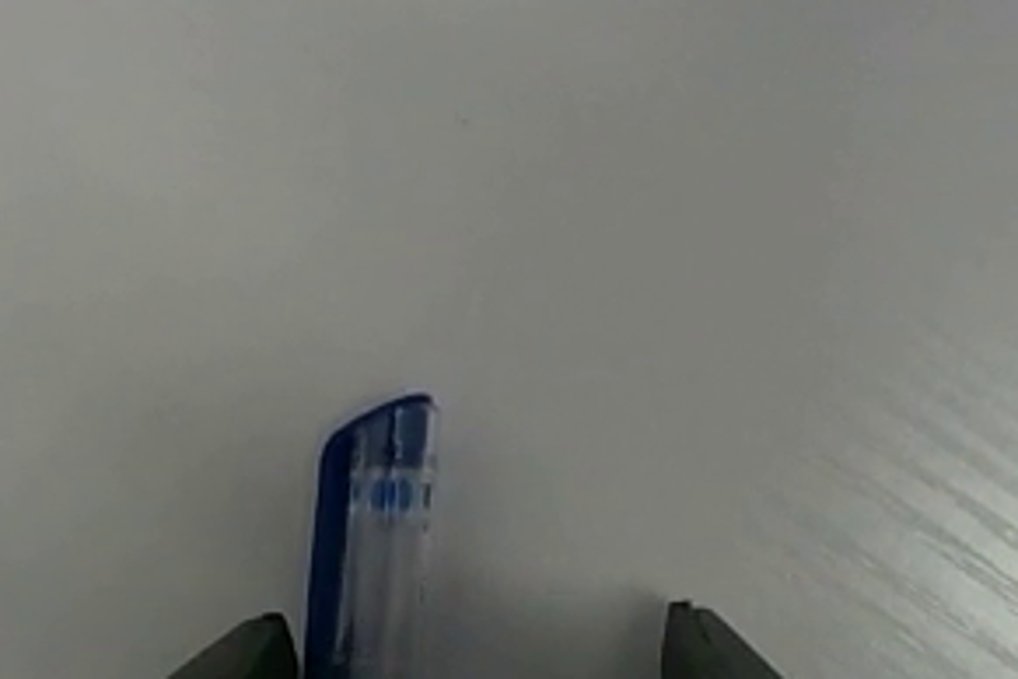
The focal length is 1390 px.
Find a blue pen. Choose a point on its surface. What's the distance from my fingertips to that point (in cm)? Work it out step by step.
Where the fingertips would meet: pixel (475, 644), depth ≈ 14.9 cm
Blue pen: pixel (372, 474), depth ≈ 15.1 cm
Forward = object depth - fingertip depth = 15.1 - 14.9 = 0.2 cm
Right of the fingertips ≈ -1.1 cm
Down from the fingertips ≈ -1.8 cm
Straight-line distance = √(forward² + right² + down²) = √(0.2² + (-1.1)² + (-1.8)²) = 2.1 cm
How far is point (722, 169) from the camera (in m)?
0.15
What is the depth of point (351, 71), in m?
0.16
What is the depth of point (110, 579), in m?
0.15
